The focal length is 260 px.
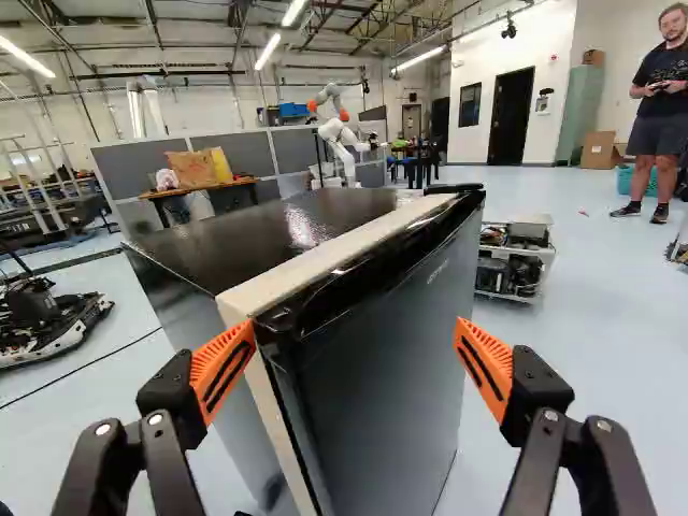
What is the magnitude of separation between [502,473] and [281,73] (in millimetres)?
8119

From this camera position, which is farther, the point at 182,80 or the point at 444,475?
the point at 182,80

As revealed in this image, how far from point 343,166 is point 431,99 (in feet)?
23.366

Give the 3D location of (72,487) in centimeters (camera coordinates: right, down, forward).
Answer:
(-9.0, 7.0, 7.6)

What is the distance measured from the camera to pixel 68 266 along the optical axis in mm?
3172

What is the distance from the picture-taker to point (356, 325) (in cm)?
20.7

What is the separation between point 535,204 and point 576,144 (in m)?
3.868

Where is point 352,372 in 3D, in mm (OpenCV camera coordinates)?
(-2, 88, 216)

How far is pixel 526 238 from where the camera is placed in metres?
1.481

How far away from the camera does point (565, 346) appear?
1.132 m

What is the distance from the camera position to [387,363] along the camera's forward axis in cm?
26.5

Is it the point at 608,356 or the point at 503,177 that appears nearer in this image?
the point at 608,356

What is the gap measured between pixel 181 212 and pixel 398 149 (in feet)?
15.701

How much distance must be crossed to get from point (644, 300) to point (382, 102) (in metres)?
8.068

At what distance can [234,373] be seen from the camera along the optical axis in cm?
15.6

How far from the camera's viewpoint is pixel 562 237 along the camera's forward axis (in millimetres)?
2252

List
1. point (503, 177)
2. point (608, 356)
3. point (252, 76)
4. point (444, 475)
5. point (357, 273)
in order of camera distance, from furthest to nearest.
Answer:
1. point (252, 76)
2. point (503, 177)
3. point (608, 356)
4. point (444, 475)
5. point (357, 273)

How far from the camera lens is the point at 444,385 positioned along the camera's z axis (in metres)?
0.473

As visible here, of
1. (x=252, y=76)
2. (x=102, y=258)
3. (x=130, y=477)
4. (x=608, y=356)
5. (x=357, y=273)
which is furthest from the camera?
(x=252, y=76)

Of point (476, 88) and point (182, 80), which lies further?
point (476, 88)

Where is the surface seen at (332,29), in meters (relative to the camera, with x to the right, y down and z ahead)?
(-0.537, -5.984, 6.326)

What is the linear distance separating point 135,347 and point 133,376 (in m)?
0.281

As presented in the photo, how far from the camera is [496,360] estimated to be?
0.133 m
